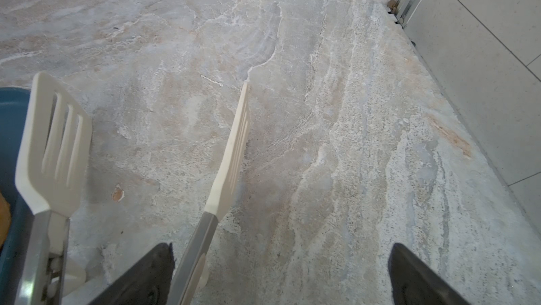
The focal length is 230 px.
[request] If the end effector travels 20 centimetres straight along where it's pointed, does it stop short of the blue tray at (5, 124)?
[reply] No.
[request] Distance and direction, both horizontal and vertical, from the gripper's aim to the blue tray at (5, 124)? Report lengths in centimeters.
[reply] Pointing the fingers straight at the blue tray at (5, 124) calls for a shift of 21.2 centimetres left and 0.8 centimetres up.
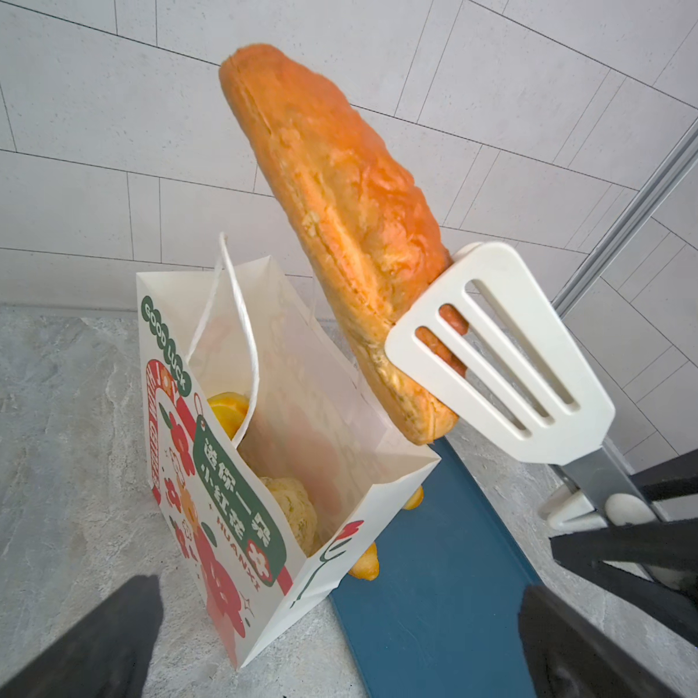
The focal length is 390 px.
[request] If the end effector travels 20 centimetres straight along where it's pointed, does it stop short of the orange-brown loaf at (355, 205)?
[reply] No.
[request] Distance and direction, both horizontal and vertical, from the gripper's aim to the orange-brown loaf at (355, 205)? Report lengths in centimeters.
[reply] Pointing the fingers straight at the orange-brown loaf at (355, 205) calls for a shift of 0.6 centimetres right and 7.7 centimetres up.
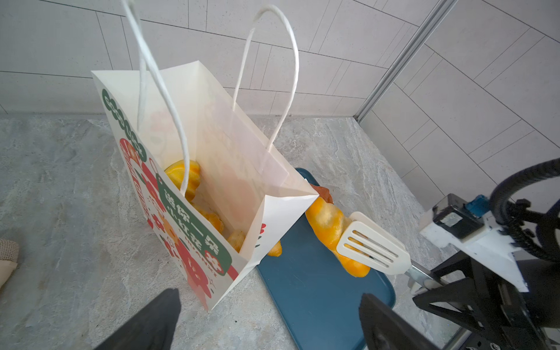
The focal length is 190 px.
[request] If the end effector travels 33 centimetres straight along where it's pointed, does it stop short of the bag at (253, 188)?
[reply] No.
